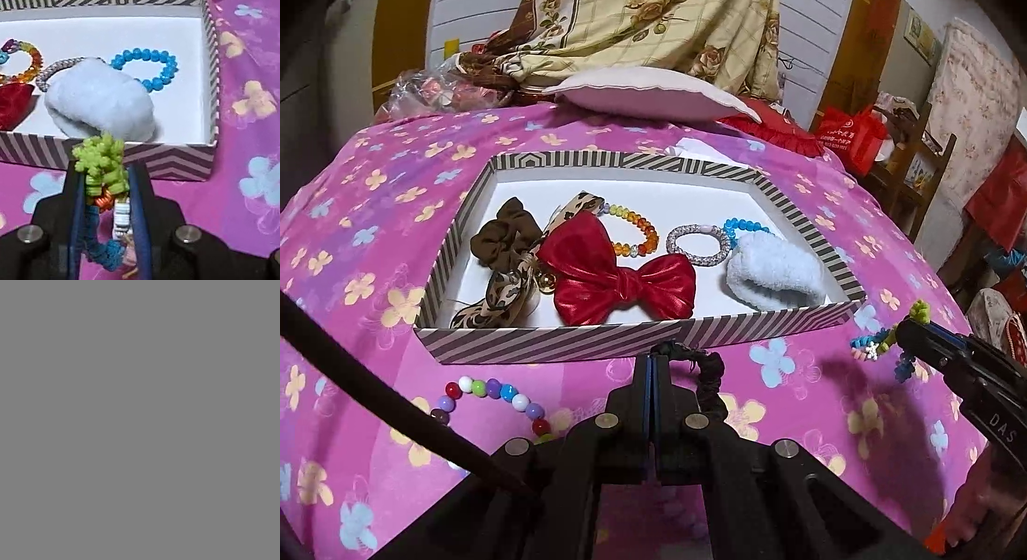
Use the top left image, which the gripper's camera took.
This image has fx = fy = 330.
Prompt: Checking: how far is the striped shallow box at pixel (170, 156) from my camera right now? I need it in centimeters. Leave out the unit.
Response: 19.0

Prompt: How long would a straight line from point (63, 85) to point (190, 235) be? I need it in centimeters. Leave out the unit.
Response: 16.4

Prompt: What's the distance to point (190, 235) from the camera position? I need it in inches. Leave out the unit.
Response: 3.3

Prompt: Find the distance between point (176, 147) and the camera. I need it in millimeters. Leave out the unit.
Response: 183

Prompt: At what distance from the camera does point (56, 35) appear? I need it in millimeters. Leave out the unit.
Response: 342

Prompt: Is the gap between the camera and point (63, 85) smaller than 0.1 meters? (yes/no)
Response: no

